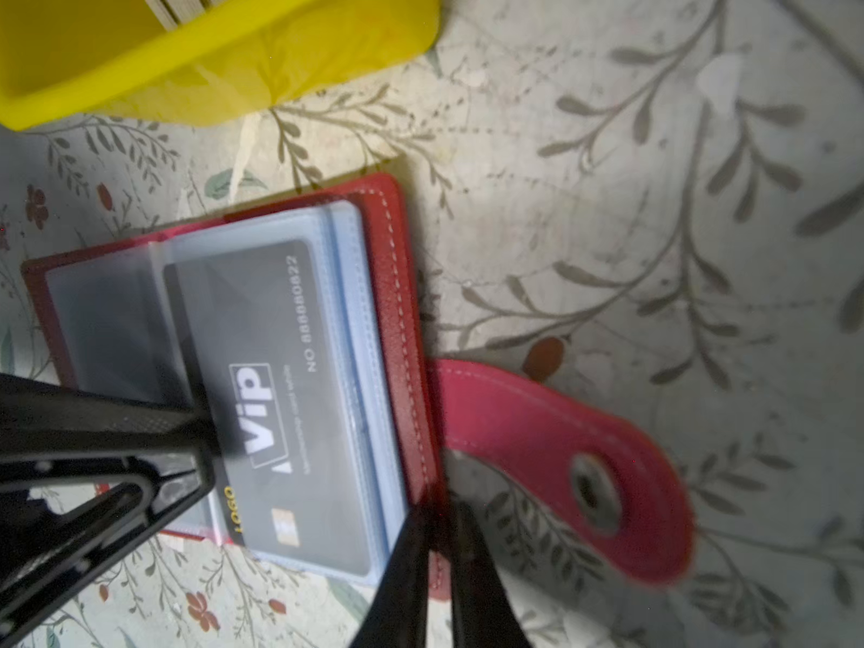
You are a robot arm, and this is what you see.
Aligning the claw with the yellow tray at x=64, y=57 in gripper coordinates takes 3.2 inches to the left and 3.9 inches up.
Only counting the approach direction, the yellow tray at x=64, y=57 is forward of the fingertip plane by 1.1 inches.
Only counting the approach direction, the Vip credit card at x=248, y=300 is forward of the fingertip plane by 0.7 inches.
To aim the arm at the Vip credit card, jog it 1.9 inches to the left and 2.0 inches up.
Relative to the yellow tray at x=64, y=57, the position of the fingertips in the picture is lower.
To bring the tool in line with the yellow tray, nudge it left.
